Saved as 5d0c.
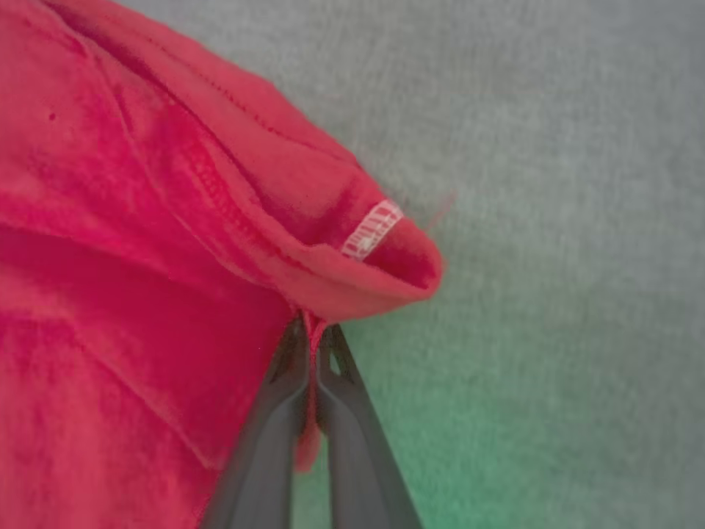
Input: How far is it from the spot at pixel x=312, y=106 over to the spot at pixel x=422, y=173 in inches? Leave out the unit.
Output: 2
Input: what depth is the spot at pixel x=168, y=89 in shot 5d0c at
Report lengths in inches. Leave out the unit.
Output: 4
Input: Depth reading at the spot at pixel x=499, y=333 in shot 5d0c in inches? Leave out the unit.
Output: 5
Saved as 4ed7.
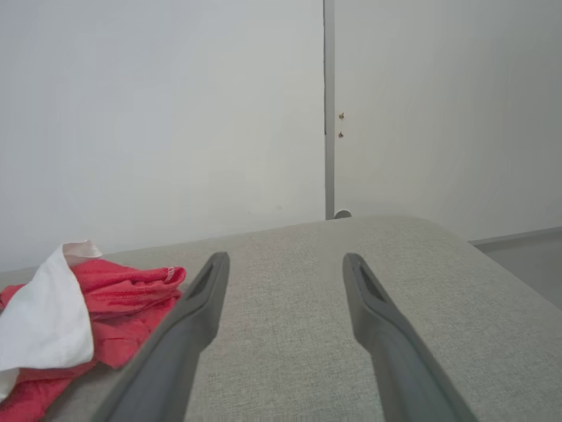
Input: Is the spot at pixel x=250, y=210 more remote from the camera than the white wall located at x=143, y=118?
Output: yes
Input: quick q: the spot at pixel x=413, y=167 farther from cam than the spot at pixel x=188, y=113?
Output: yes
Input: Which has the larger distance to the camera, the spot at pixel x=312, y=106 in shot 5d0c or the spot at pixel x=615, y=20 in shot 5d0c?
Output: spot at pixel x=615, y=20 in shot 5d0c
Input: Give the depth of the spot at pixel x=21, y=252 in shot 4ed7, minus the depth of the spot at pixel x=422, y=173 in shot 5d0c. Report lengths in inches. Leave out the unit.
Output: 15
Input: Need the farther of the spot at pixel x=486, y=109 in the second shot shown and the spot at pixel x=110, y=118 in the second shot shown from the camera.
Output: spot at pixel x=486, y=109 in the second shot shown
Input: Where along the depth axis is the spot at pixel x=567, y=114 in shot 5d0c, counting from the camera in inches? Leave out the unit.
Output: 6
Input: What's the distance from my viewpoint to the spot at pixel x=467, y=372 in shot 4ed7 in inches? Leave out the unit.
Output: 8
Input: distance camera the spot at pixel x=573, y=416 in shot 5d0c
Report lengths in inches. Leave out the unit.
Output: 5
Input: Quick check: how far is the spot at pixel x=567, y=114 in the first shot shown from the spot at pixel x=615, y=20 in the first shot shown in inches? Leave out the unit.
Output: 2
